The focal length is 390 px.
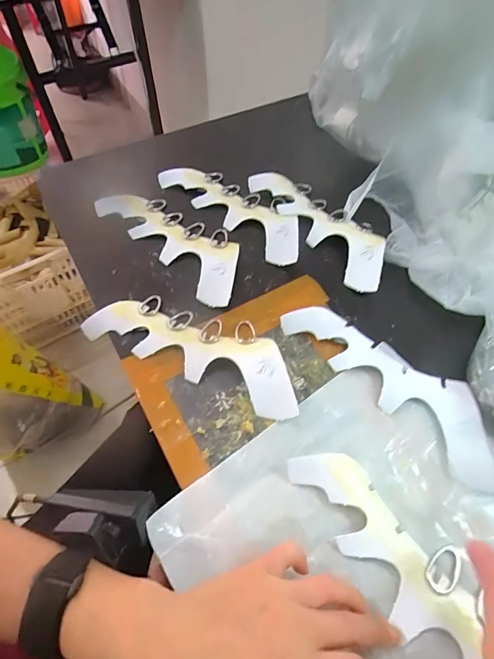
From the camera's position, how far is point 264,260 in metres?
0.453

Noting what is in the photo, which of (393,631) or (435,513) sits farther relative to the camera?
(435,513)

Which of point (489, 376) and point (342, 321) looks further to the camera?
point (342, 321)

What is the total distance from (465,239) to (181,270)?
1.043ft

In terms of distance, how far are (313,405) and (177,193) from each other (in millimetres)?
342

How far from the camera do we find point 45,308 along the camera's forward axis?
1182 mm

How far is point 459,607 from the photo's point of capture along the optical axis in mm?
269

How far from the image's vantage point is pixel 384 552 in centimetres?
28.5

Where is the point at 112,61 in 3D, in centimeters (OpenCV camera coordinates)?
(-43.3, -86.3, 127.1)

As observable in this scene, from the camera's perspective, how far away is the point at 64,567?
0.788ft

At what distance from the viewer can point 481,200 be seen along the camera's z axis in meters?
0.438

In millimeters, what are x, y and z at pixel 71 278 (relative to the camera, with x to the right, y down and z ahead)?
(-516, -151, 1160)

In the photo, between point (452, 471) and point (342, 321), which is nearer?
point (452, 471)

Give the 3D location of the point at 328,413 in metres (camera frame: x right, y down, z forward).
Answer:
(0.072, 0.074, 0.348)

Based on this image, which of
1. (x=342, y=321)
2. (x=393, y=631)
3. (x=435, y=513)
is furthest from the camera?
(x=342, y=321)

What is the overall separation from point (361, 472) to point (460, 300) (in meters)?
0.214

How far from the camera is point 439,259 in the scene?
43.5cm

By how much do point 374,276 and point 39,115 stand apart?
5.215 feet

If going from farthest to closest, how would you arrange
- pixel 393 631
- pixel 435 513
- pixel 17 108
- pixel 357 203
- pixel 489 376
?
1. pixel 17 108
2. pixel 357 203
3. pixel 489 376
4. pixel 435 513
5. pixel 393 631

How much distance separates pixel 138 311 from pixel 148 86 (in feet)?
5.537

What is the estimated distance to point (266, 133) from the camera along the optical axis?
71.5 cm

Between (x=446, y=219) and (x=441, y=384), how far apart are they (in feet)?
0.683

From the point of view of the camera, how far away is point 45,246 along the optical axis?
1323 mm
